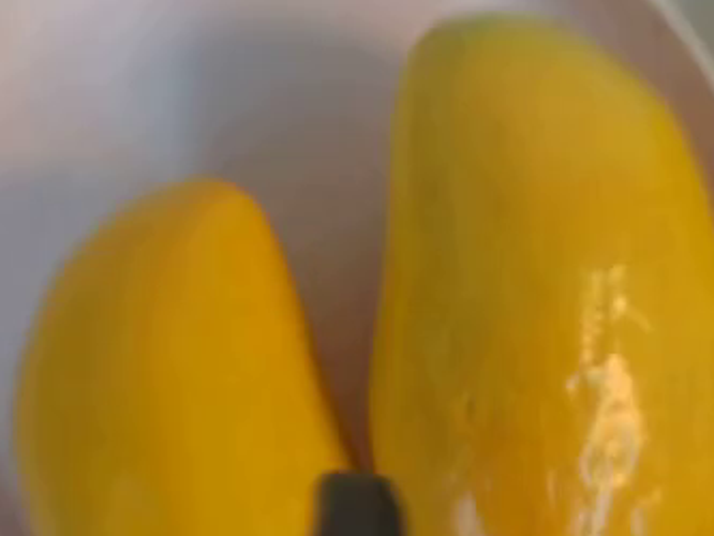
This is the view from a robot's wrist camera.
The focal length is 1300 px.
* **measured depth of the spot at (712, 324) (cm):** 22.6
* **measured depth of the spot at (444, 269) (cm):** 21.6
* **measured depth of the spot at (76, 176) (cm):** 26.5
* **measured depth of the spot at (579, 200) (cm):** 21.5
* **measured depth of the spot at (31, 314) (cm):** 26.7
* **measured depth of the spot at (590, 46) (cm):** 24.4
